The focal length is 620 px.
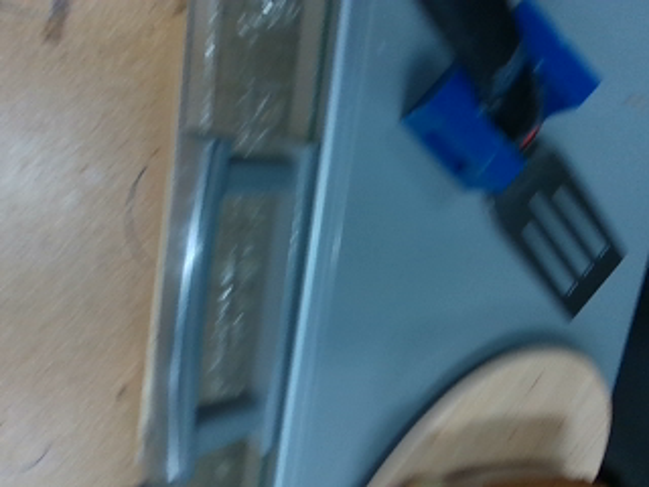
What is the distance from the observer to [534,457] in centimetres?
29.9

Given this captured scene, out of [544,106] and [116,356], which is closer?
[544,106]

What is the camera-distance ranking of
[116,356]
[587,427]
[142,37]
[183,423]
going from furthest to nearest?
1. [116,356]
2. [142,37]
3. [587,427]
4. [183,423]

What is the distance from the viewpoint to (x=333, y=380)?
0.270 m

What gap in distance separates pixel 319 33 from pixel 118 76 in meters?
0.245

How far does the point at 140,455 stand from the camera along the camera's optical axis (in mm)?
515

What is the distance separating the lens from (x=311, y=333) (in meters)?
0.262

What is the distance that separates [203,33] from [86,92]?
119mm

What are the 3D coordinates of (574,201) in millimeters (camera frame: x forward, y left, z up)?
(286, -111, 18)

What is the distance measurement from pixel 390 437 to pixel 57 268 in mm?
291

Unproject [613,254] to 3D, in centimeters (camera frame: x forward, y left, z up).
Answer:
(30.6, -13.7, -0.7)

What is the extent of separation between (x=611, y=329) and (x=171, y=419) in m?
0.222

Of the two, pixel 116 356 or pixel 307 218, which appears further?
pixel 116 356

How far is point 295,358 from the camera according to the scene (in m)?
0.266

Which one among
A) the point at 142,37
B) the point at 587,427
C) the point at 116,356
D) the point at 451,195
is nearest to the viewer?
the point at 451,195

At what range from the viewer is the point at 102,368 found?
48.6 centimetres

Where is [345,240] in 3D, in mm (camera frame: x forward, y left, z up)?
(255, -5, 0)

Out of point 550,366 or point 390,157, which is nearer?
point 390,157

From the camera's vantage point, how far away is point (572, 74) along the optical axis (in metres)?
0.211

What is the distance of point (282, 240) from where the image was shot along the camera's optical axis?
0.848 ft

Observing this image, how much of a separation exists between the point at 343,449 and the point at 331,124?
14.4 cm

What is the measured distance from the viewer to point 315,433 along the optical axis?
0.897 feet

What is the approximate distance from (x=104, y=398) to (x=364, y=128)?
35.6 cm
